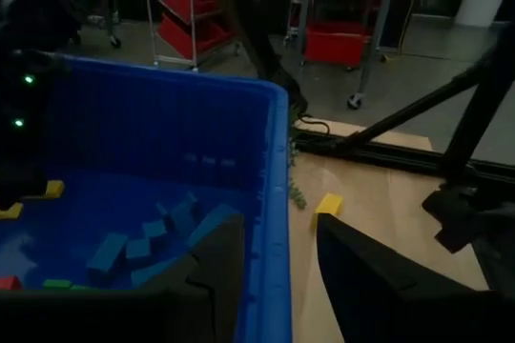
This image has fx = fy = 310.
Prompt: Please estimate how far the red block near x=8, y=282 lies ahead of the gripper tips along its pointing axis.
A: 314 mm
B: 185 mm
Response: B

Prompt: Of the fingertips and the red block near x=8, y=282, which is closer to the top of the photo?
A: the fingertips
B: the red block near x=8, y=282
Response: A

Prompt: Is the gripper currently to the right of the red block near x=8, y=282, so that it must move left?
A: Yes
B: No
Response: A

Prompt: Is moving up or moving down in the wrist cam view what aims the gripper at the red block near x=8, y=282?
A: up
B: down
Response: B

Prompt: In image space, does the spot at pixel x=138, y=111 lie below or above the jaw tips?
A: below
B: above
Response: B

